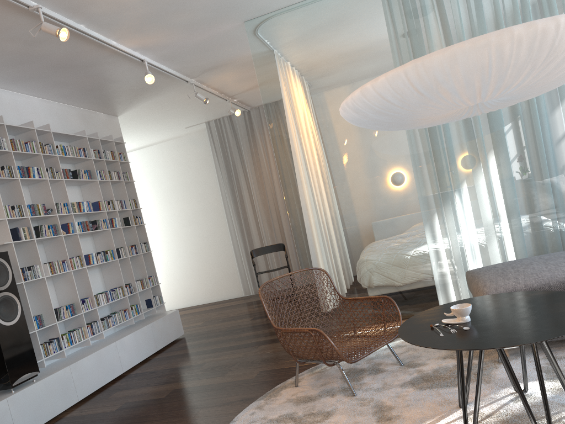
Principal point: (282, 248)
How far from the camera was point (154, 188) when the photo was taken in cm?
815

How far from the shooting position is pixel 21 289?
3870mm

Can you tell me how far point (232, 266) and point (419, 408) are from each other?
18.8 feet

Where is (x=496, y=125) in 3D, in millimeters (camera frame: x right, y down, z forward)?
(1628, -937, 3716)

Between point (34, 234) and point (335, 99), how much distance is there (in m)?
2.75

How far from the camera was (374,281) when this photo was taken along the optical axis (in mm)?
4099

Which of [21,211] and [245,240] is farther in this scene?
[245,240]

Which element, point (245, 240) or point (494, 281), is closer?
point (494, 281)

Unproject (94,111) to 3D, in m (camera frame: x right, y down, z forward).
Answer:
(-2.17, -1.58, 5.62)

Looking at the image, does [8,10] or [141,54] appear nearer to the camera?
[8,10]

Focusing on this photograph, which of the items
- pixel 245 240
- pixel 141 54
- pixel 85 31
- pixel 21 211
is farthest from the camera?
pixel 245 240

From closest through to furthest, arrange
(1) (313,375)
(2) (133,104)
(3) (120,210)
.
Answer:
(1) (313,375) < (3) (120,210) < (2) (133,104)

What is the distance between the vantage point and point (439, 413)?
7.78 feet

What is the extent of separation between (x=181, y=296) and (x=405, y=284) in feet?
16.6

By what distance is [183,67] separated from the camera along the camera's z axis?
487 cm

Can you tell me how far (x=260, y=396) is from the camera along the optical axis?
3213 mm

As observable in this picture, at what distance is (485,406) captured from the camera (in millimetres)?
2337

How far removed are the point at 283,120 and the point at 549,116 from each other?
204cm

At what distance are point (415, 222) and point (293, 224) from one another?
1.01 m

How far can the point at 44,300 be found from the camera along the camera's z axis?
13.5 feet

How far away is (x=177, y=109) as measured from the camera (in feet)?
20.9

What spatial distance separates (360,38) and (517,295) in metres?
2.48

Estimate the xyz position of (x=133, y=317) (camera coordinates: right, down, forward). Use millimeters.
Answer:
(-1579, 724, 5161)
